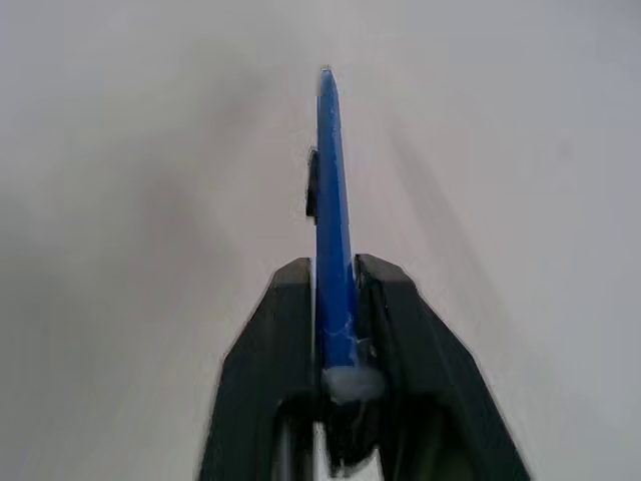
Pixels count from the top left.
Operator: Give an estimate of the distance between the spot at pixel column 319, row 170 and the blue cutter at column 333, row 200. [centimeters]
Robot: about 1.4 centimeters
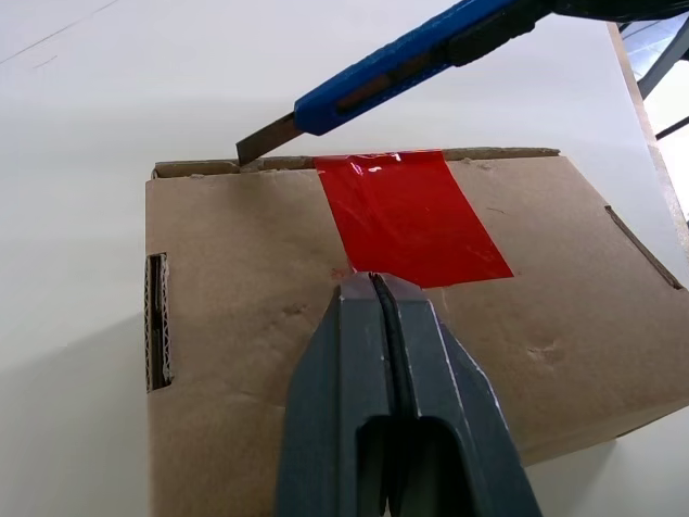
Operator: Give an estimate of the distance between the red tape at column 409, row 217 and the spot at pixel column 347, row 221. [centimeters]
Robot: about 1.9 centimeters
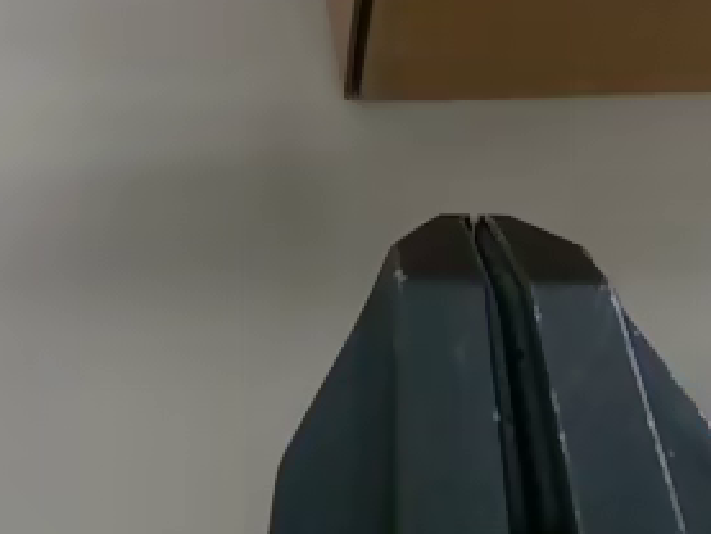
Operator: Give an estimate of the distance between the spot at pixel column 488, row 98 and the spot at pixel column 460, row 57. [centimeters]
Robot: about 1.1 centimeters
